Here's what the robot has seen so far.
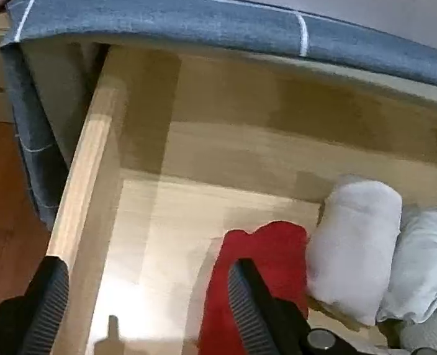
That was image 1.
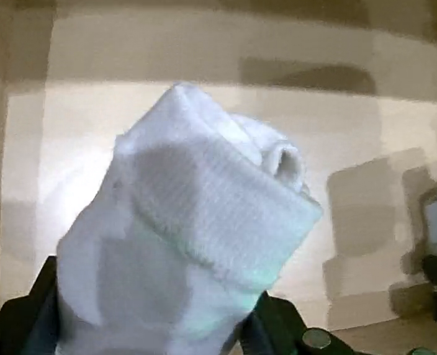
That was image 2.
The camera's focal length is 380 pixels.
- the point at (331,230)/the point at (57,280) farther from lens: The point at (331,230)
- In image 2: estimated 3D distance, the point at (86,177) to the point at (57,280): 5 inches
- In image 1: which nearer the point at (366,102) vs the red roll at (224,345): The red roll at (224,345)
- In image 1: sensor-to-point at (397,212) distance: 10 inches
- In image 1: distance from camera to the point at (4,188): 23 inches
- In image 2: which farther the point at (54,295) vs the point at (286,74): The point at (286,74)
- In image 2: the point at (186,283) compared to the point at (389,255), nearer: The point at (186,283)
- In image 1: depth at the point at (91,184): 8 inches
